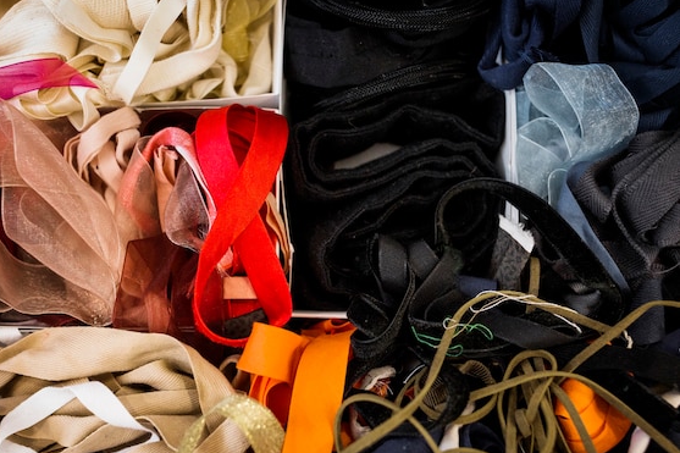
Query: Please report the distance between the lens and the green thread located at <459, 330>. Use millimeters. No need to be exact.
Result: 422 millimetres
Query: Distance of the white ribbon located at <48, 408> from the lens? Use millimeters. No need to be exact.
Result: 418 millimetres
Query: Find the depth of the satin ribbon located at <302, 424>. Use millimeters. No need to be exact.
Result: 412 millimetres
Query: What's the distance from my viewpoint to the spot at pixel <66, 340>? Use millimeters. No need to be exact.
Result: 425 millimetres
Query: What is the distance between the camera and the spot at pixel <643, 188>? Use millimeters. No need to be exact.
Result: 417 millimetres
